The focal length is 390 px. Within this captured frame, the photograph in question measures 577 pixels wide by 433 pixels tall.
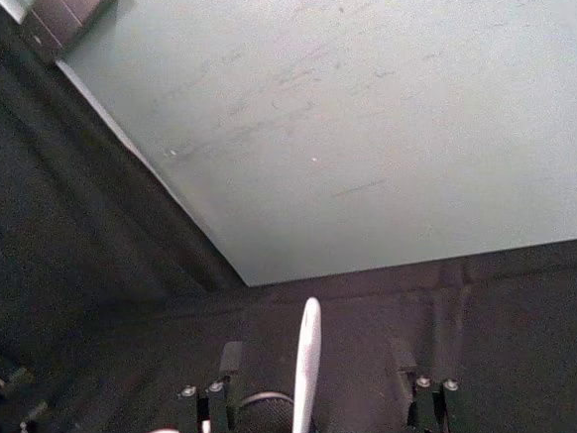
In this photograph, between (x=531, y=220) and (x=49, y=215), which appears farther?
(x=49, y=215)

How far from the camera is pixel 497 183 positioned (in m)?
0.663

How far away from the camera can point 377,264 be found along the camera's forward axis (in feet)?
2.903

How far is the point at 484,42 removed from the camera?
0.536 metres

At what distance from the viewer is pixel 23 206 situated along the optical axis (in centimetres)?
84.1

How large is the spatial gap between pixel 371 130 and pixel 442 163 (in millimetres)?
137

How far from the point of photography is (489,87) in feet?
1.876

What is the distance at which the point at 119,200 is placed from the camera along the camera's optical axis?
942 mm

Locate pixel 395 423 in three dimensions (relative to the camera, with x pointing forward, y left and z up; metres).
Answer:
(0.317, -0.086, -0.168)

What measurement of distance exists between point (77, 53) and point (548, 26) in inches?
33.93

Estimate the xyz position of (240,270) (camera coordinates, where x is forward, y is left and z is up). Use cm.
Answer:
(109.3, 13.4, -14.9)

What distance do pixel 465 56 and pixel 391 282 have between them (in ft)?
1.184

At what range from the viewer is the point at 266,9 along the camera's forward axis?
61.9 centimetres

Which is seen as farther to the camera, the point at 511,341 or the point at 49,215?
the point at 49,215

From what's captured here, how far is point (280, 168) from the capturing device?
32.17 inches

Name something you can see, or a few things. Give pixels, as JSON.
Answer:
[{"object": "spoon handle", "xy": [307, 353]}]

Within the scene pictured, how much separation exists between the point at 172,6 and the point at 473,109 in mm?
539

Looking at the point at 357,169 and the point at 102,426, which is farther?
the point at 357,169
